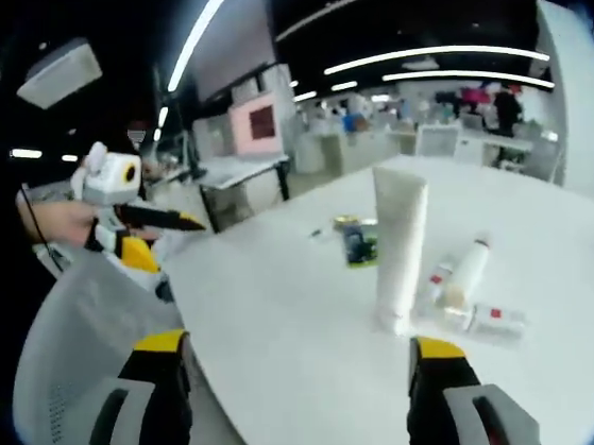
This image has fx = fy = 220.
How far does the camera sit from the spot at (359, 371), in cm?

Around 19.5 centimeters

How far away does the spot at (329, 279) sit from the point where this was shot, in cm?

Around 34.6 centimeters

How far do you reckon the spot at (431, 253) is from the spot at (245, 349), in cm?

Around 33.5 centimeters

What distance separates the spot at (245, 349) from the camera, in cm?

Around 24.9 centimeters

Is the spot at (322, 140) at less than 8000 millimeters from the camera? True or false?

True

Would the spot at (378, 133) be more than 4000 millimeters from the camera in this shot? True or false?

False

